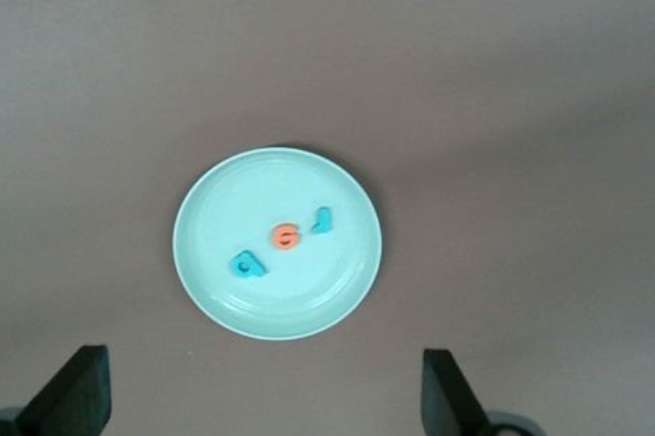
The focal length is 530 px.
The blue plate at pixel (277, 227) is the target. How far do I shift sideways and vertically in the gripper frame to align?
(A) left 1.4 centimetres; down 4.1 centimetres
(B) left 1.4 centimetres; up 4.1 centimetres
A
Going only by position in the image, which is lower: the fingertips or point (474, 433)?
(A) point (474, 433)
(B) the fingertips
A
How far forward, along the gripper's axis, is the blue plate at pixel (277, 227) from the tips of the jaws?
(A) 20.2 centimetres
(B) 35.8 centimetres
B
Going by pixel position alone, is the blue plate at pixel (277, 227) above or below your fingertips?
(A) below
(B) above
B
